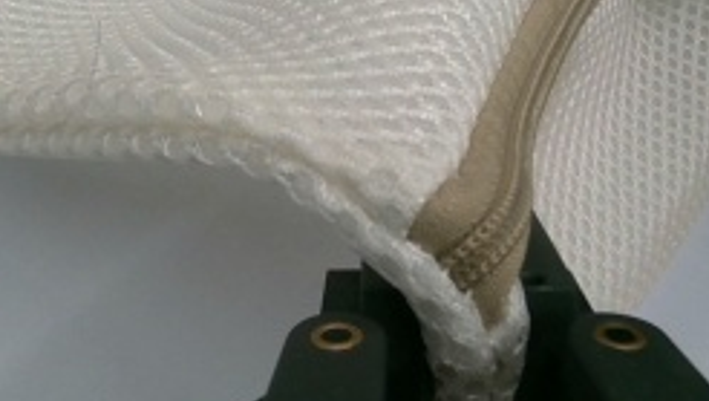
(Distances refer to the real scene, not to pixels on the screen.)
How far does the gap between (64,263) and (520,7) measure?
103 millimetres

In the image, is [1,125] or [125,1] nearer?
[1,125]

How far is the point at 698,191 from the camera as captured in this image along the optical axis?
0.162 meters

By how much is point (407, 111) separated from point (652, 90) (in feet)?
0.348

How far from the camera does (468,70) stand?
0.302ft

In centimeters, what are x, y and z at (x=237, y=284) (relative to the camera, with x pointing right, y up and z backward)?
(-2.4, -1.7, -13.0)

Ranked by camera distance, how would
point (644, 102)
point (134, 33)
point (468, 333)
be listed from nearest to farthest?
point (468, 333) → point (134, 33) → point (644, 102)

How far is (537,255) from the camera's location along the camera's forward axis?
8.2cm

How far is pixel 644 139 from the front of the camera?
0.510 feet

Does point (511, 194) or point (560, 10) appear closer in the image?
point (511, 194)

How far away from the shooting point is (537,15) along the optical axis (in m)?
0.125

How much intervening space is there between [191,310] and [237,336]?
1.1 cm

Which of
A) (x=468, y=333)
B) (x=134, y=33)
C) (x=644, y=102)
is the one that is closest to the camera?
(x=468, y=333)

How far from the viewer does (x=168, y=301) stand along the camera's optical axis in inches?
4.93

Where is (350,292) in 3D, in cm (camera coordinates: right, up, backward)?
(0.0, -1.3, -8.8)

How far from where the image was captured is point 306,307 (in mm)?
130

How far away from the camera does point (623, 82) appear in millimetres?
158

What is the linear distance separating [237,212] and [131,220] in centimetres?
2.2

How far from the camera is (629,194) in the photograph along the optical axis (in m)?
0.146

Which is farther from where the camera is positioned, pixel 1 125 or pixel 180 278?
pixel 180 278

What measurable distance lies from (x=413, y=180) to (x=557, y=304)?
0.075 feet

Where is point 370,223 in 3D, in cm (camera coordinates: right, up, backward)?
(0.2, -0.3, -7.6)

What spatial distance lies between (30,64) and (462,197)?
0.081 meters
